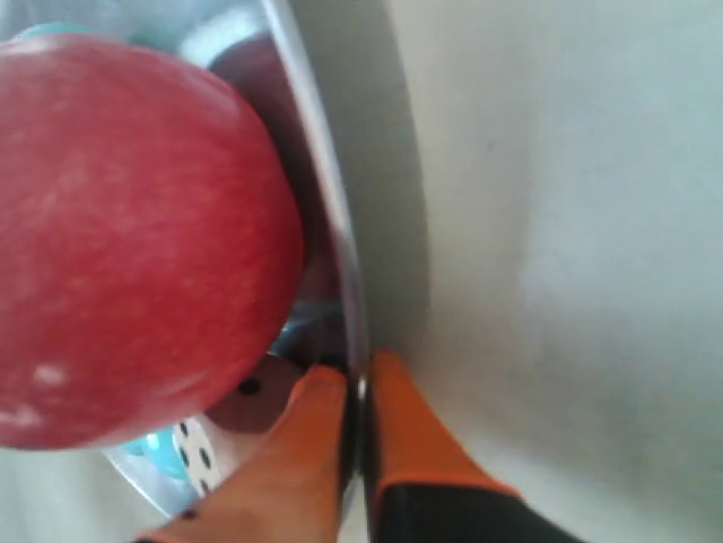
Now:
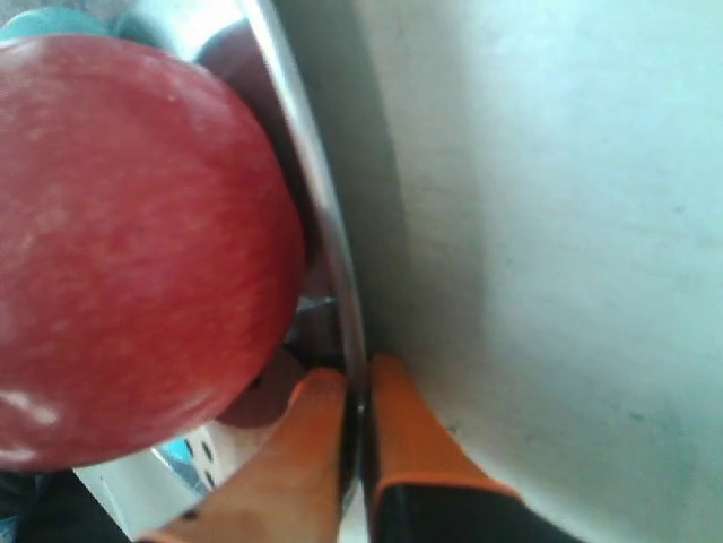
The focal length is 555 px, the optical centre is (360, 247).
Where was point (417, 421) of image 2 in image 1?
on the gripper
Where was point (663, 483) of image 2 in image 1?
out of view
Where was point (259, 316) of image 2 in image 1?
moved
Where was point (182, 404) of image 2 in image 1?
moved
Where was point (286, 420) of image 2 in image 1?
on the gripper
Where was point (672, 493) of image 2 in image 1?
out of view
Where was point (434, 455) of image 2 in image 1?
on the gripper
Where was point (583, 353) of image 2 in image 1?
out of view
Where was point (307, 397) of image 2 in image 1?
on the gripper
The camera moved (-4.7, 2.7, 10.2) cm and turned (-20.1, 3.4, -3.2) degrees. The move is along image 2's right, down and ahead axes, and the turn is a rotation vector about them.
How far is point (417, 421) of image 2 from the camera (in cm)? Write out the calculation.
Same point in image 1: it moves with the camera, so can't triangulate
Estimated depth ≈ 8.8 cm
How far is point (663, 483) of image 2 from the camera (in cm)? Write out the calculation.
Same point in image 1: out of view, so can't triangulate
Estimated depth ≈ 9.1 cm
